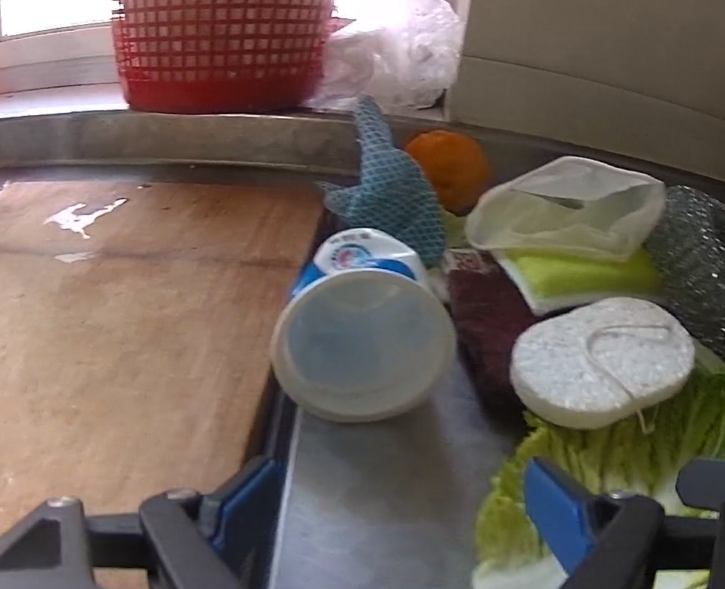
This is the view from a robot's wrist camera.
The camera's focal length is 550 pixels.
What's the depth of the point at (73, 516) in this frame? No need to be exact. Around 81 mm.
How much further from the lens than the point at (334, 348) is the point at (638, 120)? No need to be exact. The gap is 187 mm.
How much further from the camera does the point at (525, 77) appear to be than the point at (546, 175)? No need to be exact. About 130 mm further away.
